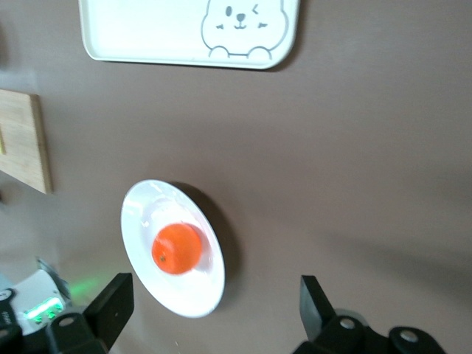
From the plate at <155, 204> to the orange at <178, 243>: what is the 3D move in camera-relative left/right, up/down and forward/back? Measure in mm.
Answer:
right: 50, down: 49, back: 64
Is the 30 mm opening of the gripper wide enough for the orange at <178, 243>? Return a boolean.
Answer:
False
